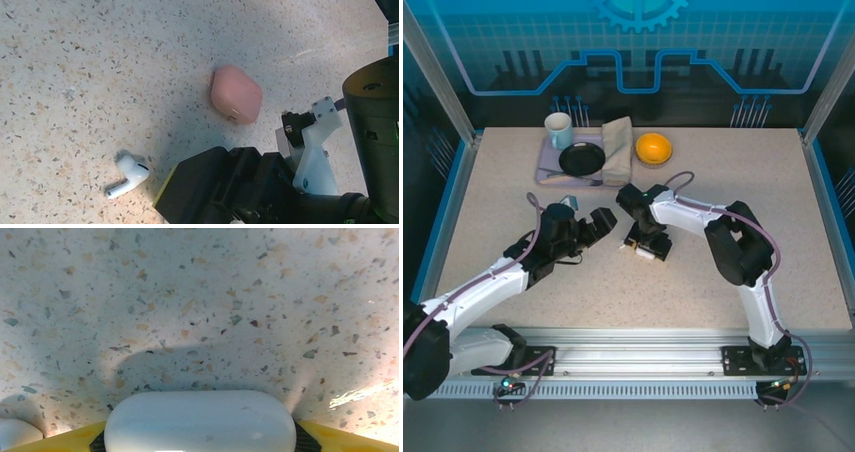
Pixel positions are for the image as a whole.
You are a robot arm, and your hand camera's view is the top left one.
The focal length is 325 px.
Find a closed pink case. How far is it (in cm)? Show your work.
Location: (236, 95)
Opposite edges: (225, 116), (246, 74)
Size in the image = √((246 - 225)² + (116 - 74)²) = 47 px
Physical size ≈ 4.4 cm
Depth = focal length · physical size / size in the image = 325 · 4.4 / 47 = 30.4 cm
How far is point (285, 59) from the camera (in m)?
0.398
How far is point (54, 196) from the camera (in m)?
0.191
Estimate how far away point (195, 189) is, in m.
0.195
